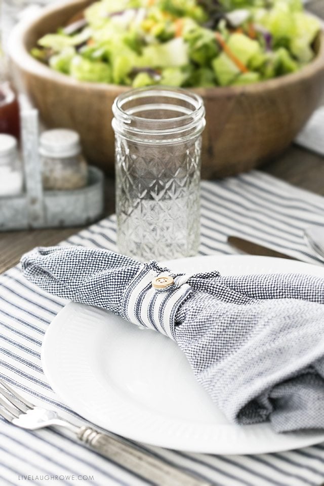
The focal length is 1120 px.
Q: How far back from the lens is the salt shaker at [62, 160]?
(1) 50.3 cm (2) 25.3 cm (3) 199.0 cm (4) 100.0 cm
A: 4
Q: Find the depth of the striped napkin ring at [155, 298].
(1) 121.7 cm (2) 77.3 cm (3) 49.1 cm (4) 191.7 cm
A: 2
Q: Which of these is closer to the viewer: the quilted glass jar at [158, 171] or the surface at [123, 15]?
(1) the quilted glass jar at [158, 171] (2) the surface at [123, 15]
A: 1
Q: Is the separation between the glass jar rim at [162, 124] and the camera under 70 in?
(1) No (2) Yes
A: 2
